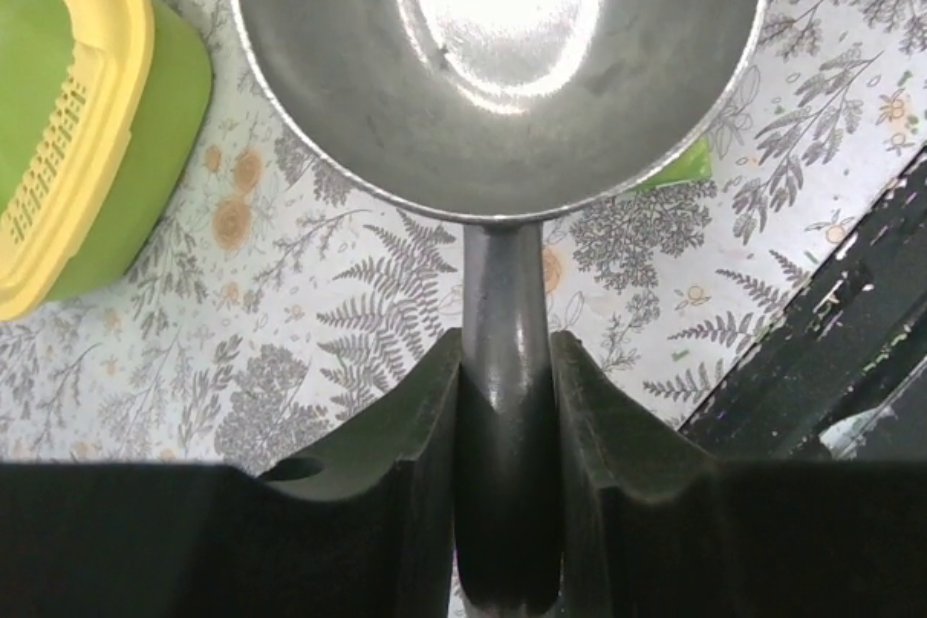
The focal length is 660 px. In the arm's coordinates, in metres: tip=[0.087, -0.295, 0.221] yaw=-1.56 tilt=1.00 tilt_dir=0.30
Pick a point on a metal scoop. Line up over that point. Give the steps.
Metal scoop: at (497, 29)
Where the gripper would land: (684, 318)
Gap right in the picture ≈ 0.005 m (measured in the arm's xy plane; from this camera angle, the point appears left of the landing spot)
Gap up in the picture ≈ 0.065 m
Picture right, in the arm's axes = (cos(yaw), sin(yaw)) = (cos(-1.56), sin(-1.56)) = (0.011, -1.000)
Picture up, in the arm's axes = (-sin(yaw), cos(yaw)) = (1.000, 0.011)
Move = gap right × picture right + gap up × picture up = 0.005 × (0.011, -1.000) + 0.065 × (1.000, 0.011) = (0.065, -0.004) m
Goal = tip + move = (0.087, -0.295) + (0.065, -0.004) = (0.152, -0.299) m
Distance to move = √(0.065² + (-0.004)²) = 0.065 m
Already lined up (within 0.02 m)? 0.065 ≥ 0.02, so no
